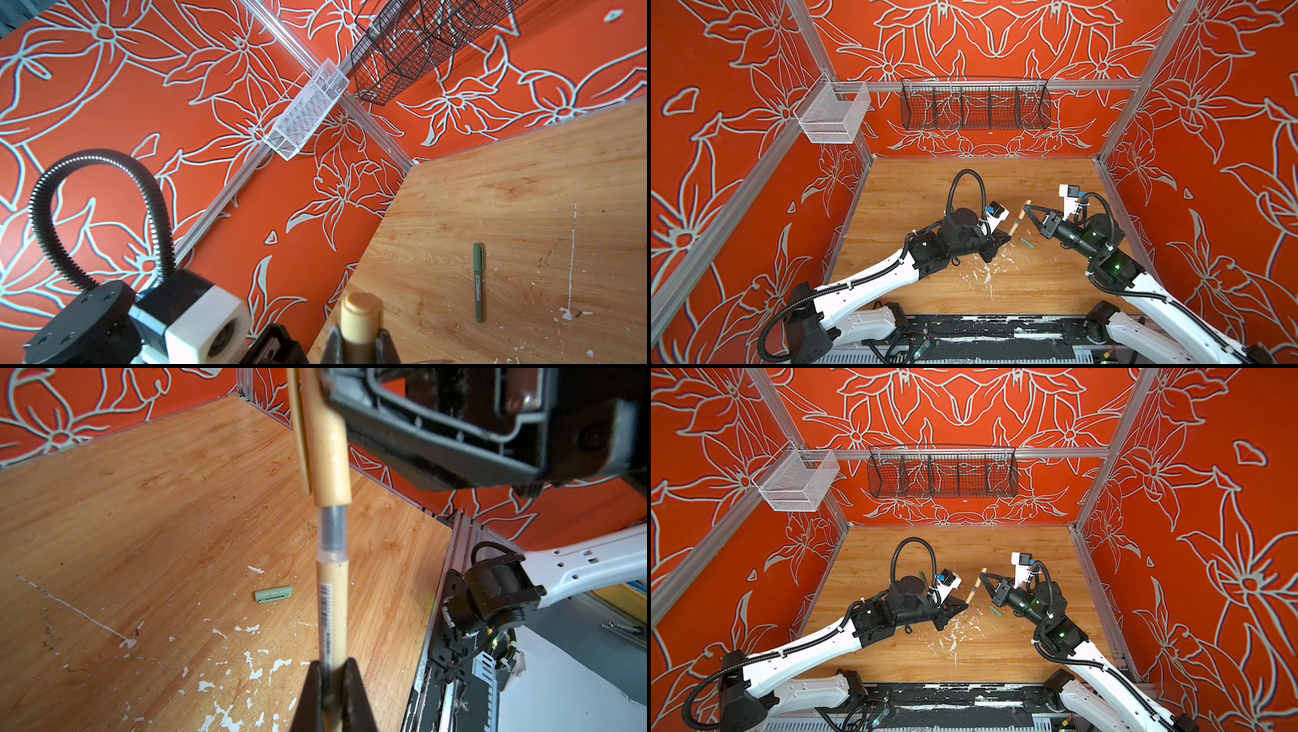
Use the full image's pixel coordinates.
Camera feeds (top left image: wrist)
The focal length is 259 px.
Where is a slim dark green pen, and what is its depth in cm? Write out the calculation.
Pixel: (479, 281)
Edges: (479, 243), (479, 322)
Apparent size = 322 - 243 = 79 px
Real size: about 13.2 cm
Distance from the camera = focal length * real size / apparent size = 259 * 13.2 / 79 = 43.3 cm
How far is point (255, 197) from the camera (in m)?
0.734
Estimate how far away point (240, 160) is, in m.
0.728
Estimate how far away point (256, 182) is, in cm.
73.9
